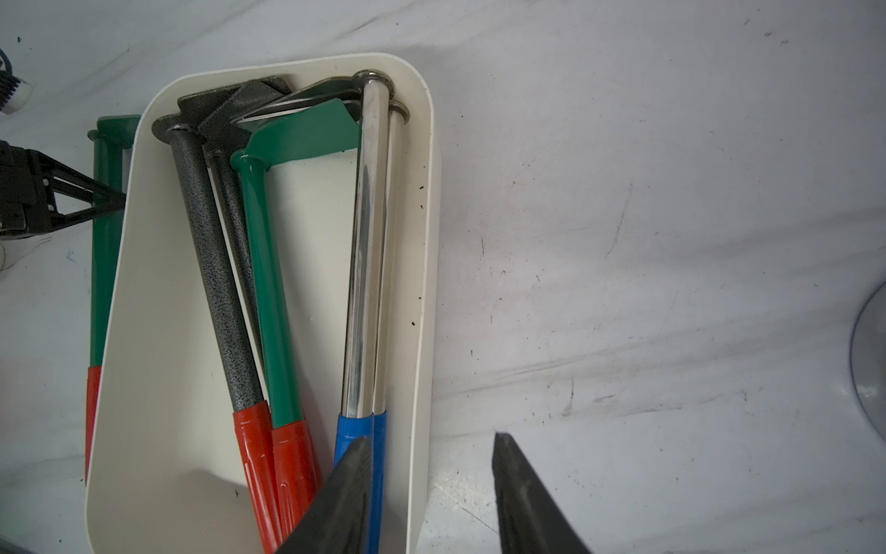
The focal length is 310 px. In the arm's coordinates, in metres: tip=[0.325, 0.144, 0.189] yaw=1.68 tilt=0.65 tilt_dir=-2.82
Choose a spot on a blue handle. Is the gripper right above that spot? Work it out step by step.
Blue handle: pixel (380, 425)
Spot straight below the gripper: (465, 377)
Gap right in the picture ≈ -0.067 m
Gap up in the picture ≈ -0.034 m
Picture right, in the arm's axes = (cos(yaw), sin(yaw)) = (cos(1.68), sin(1.68)) = (-0.109, 0.994)
Picture up, in the arm's axes = (-sin(yaw), cos(yaw)) = (-0.994, -0.109)
Move = gap right × picture right + gap up × picture up = -0.067 × (-0.109, 0.994) + (-0.034) × (-0.994, -0.109) = (0.041, -0.063) m
Target = tip + move = (0.325, 0.144) + (0.041, -0.063) = (0.366, 0.081) m
Distance to move = √(0.041² + (-0.063)²) = 0.075 m
Lined up (within 0.02 m)? 0.075 ≥ 0.02, so no
